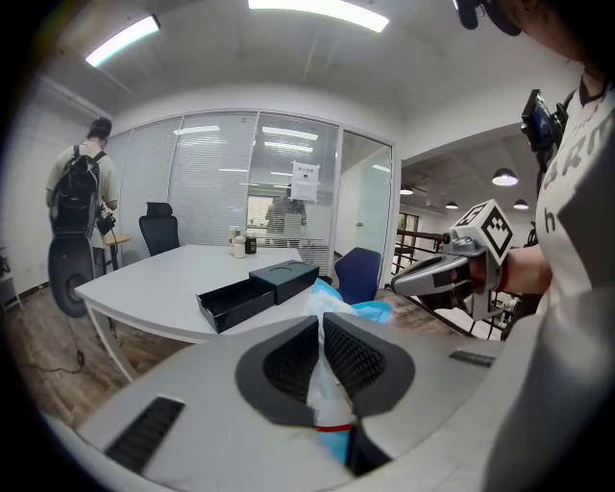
Which object, the surface at (195, 219) or the surface at (368, 176), has more distance to the camera?
The surface at (368, 176).
What's the range from the camera to the surface at (209, 148)?
1.36 meters.
Calculate the distance from the surface at (209, 148) to the surface at (195, 219).
0.90 meters.
Give an estimate of the distance between the surface at (405, 197) and the surface at (372, 166).
2.84 meters.
How do the surface at (372, 166) and the surface at (405, 197) compare, which is closer to the camera?
The surface at (372, 166).
